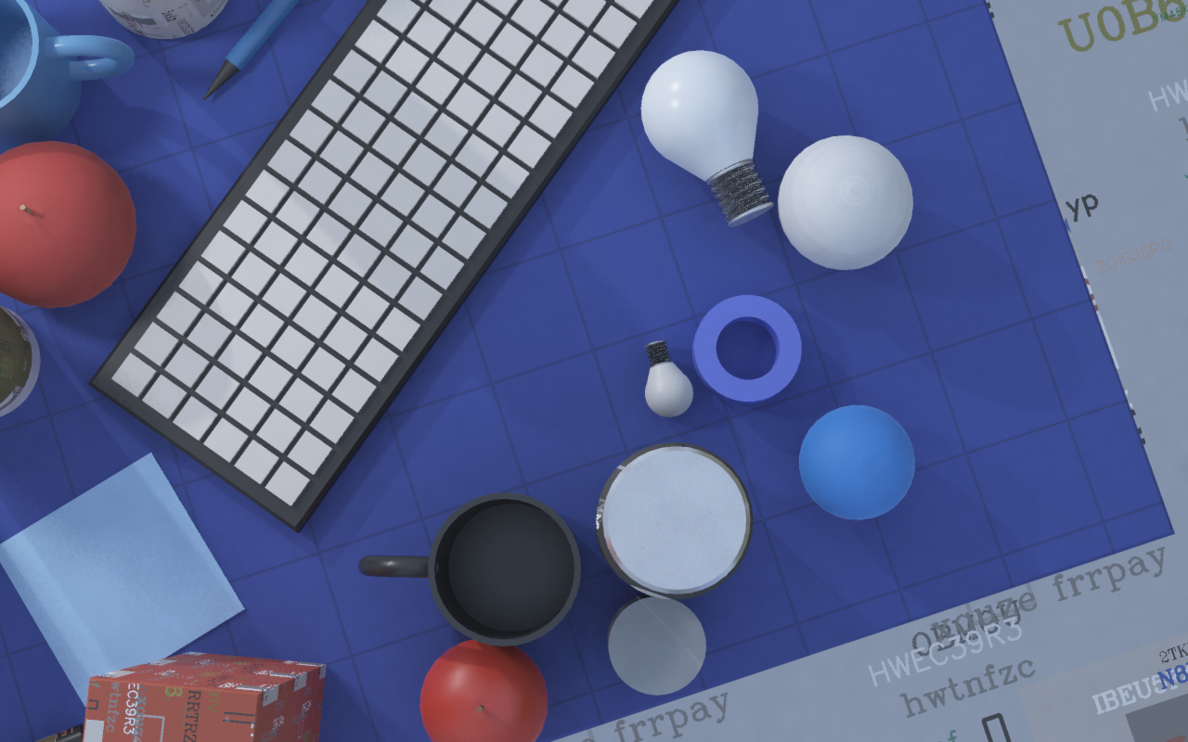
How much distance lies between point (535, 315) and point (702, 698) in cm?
69.8

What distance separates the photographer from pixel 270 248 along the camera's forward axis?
0.971 metres

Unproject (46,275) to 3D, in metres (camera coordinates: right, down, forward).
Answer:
(-0.262, -0.046, 0.921)

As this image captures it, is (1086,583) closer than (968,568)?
No

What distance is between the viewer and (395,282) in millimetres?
970

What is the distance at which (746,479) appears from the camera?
978 millimetres

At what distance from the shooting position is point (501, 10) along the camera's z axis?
38.69 inches

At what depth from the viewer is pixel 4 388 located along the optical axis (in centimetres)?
93.9

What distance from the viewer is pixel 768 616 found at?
972mm

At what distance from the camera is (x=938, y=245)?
0.989 metres

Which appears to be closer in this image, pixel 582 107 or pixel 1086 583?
pixel 582 107

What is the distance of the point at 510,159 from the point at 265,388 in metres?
0.168

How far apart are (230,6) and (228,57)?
3.1 centimetres

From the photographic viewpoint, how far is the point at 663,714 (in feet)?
5.255

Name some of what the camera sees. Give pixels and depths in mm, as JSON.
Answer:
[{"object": "mug", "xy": [46, 73], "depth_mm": 935}]

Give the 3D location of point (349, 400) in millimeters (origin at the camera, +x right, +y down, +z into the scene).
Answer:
(-123, 15, 964)

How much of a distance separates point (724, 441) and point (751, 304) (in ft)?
0.234
